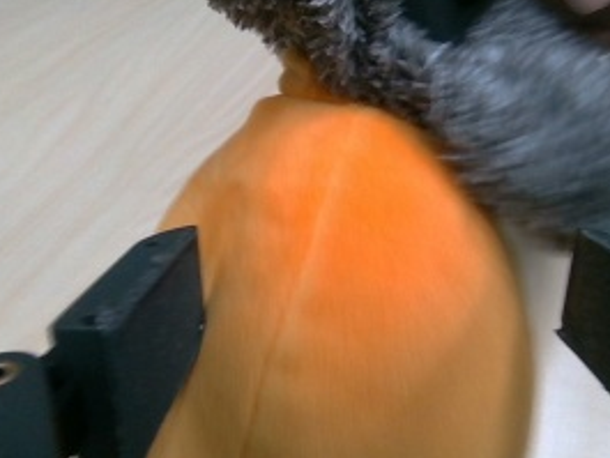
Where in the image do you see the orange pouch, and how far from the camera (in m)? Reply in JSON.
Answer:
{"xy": [360, 316], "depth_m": 0.106}

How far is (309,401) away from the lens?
103mm

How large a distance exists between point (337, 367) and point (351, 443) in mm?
16

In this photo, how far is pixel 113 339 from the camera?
0.063 m

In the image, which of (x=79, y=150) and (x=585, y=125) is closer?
(x=585, y=125)

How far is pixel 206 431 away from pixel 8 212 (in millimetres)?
228

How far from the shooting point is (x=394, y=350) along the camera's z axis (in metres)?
0.106

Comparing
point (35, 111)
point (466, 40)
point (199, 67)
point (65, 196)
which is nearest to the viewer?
point (466, 40)

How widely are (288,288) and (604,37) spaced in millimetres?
158

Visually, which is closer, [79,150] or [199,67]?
[79,150]

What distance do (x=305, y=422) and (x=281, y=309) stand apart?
2.3 cm

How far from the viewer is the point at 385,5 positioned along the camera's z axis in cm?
10.9

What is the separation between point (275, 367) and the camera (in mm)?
104

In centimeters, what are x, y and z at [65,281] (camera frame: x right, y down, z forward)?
(-11.3, 2.5, 24.5)

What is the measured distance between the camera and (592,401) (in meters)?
0.187

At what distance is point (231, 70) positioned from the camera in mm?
373

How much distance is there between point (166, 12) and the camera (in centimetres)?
44.9

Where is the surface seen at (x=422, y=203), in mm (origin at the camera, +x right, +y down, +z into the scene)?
(27, -6, 114)
